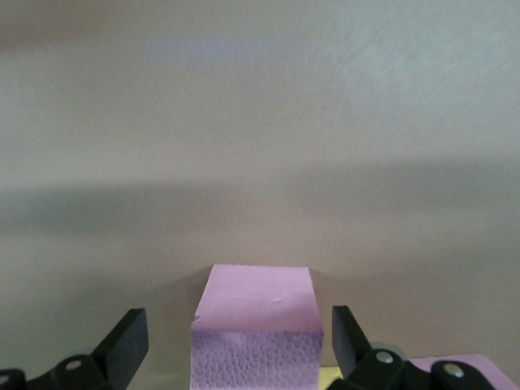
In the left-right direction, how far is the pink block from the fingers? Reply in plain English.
Seen from the wrist camera, the pink block is offset from the fingertips by 0.3 inches to the right.
